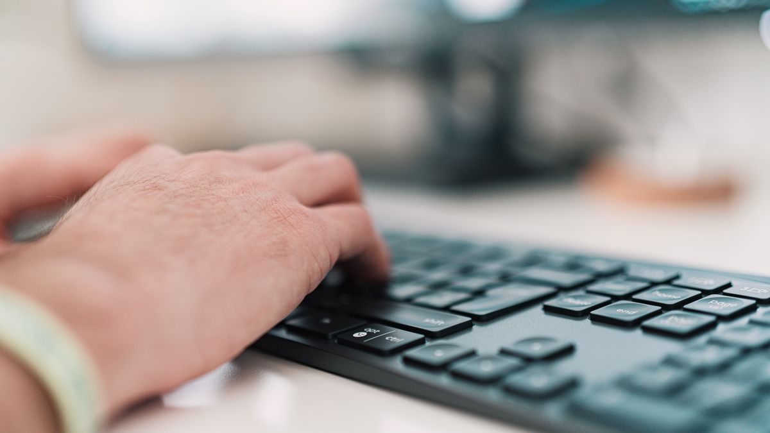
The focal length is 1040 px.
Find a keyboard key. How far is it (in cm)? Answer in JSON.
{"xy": [634, 411], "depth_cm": 24.3}
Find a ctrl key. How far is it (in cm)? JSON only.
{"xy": [380, 339], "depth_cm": 29.4}
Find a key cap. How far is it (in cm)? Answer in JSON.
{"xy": [411, 317], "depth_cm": 30.9}
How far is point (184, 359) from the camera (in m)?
0.280
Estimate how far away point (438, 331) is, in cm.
29.5
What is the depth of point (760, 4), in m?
0.444
